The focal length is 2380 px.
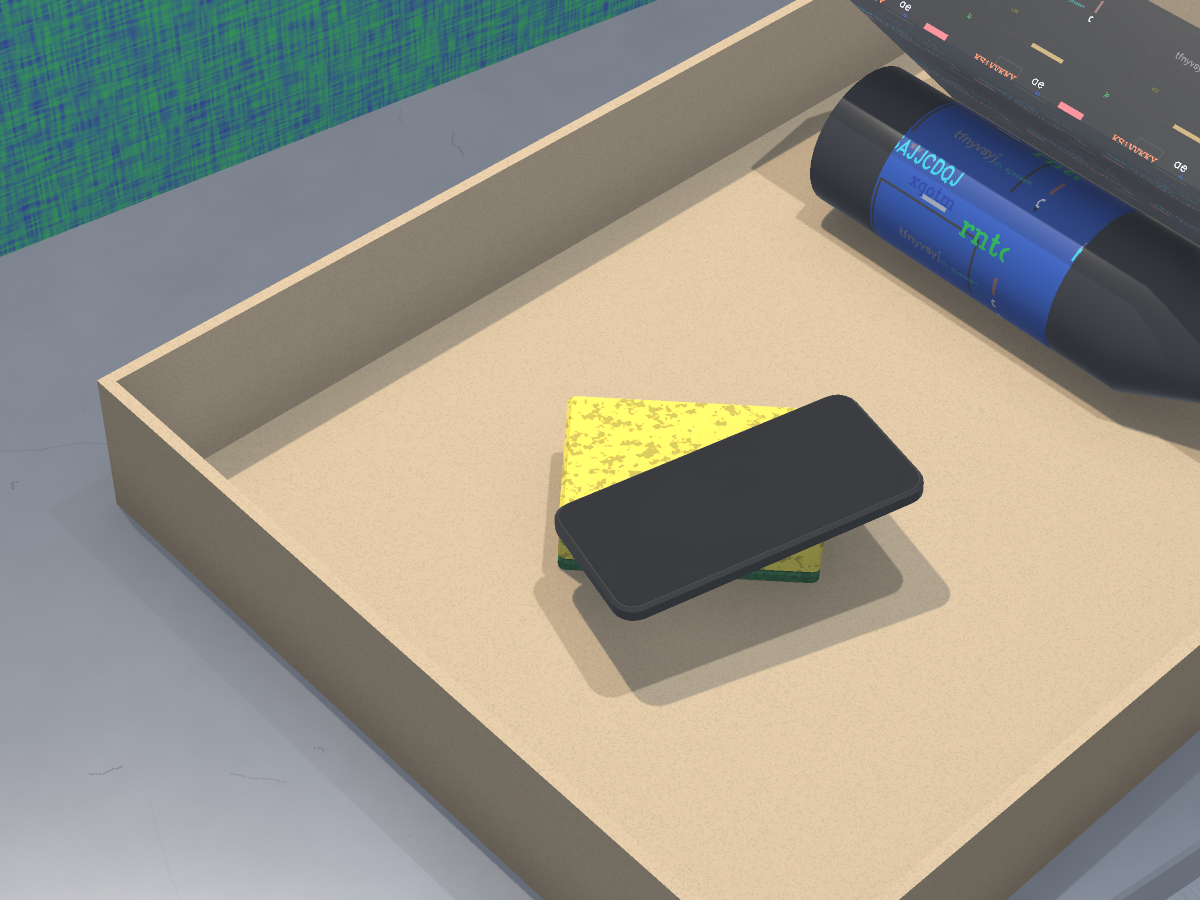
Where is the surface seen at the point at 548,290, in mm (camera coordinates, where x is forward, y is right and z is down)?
(1158, -25, -78)

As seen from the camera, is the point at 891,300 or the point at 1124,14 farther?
the point at 891,300

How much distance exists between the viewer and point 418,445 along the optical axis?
1080mm

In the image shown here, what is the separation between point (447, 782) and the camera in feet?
3.04

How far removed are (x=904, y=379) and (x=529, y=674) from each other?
0.829ft

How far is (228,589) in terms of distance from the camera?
1001mm

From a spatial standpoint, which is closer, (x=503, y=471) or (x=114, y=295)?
(x=503, y=471)

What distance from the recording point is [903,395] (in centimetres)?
111.3

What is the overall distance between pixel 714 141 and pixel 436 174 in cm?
14.4

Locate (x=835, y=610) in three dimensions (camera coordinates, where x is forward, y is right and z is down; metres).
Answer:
(1.017, 0.101, 0.069)

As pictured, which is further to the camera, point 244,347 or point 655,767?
point 244,347

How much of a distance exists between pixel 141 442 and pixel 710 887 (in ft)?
0.99

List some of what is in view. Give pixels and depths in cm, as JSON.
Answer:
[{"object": "phone", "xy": [736, 506], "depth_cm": 98.9}]

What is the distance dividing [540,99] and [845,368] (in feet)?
0.84

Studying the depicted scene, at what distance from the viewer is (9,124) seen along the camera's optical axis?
4.095 ft

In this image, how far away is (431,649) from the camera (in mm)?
995

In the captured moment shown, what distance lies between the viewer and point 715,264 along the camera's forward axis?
3.857 feet

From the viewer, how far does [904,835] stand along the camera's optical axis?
0.94m
